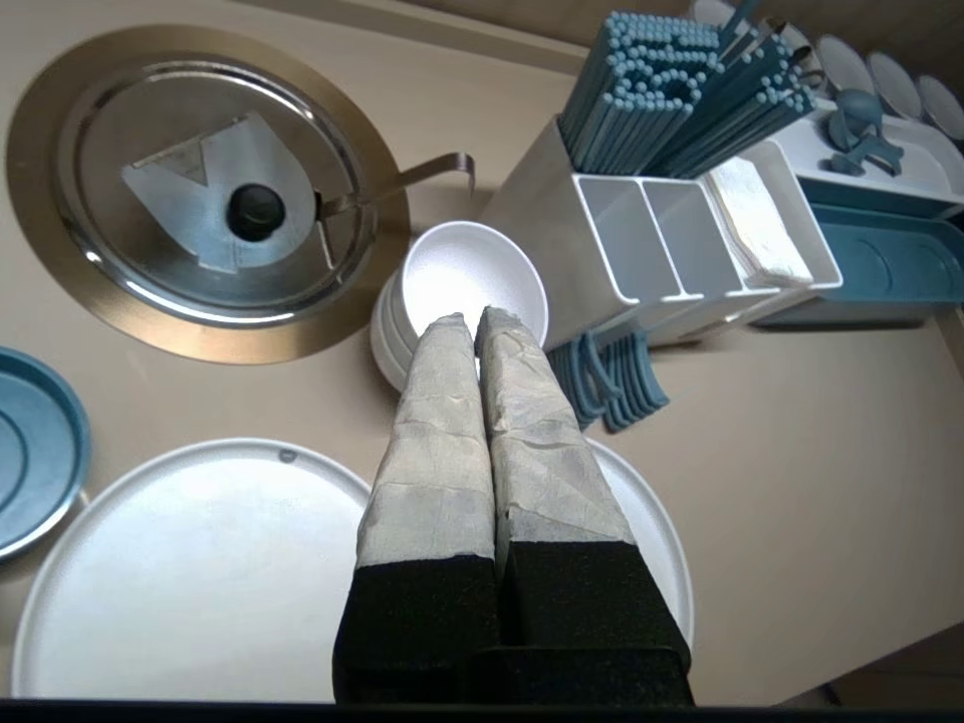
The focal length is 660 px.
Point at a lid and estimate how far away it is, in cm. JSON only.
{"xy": [194, 580], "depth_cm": 39.2}
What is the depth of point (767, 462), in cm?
65.3
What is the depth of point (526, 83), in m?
0.714
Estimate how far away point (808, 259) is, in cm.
57.5
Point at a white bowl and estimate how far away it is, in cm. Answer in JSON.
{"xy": [899, 93], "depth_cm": 81.2}
